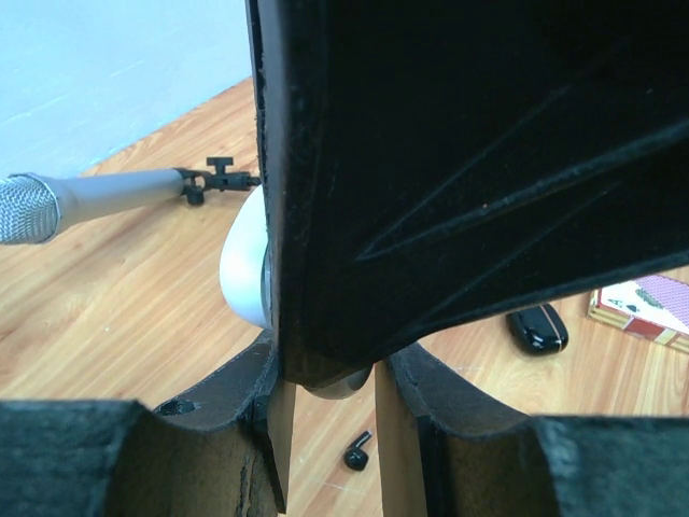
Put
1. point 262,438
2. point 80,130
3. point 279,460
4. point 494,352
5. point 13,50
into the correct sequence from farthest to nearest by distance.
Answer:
point 80,130 > point 13,50 > point 494,352 > point 279,460 > point 262,438

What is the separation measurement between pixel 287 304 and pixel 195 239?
0.427m

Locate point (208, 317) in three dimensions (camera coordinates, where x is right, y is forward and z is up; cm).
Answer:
(-12.2, 41.5, -5.2)

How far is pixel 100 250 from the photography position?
46.2cm

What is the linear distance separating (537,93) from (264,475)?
0.070 metres

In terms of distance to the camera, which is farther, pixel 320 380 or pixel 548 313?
pixel 548 313

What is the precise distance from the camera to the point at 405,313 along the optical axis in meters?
0.077

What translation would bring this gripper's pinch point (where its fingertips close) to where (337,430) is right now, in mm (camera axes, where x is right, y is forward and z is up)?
(-4, 203, -112)

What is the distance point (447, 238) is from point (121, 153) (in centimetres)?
59.3

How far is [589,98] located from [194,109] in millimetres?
656

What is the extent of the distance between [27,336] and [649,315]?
1.780ft

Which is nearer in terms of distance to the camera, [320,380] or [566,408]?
[320,380]

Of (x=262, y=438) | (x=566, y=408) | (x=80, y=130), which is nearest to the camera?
(x=262, y=438)

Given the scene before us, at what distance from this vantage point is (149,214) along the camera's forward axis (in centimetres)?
49.7

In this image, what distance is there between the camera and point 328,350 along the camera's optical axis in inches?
3.50

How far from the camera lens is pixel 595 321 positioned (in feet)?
1.398

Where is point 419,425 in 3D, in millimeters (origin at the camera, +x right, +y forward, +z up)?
(12, 73, -26)

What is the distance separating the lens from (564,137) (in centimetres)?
5.3

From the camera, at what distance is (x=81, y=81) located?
0.496 m

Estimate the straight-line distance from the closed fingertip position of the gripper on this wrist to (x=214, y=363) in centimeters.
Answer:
26.7

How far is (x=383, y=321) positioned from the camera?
7.9 cm

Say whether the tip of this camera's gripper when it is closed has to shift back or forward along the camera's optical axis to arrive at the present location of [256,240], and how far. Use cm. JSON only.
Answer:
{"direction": "back", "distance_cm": 4.3}

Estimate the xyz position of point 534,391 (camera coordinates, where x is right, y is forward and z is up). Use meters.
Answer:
(0.155, 0.378, -0.109)

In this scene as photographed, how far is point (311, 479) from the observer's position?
12.91 inches

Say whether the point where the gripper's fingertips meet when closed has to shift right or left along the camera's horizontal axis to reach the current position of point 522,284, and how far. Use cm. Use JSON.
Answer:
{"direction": "right", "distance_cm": 2.8}

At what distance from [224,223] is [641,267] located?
0.463 metres

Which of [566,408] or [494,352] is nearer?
[566,408]
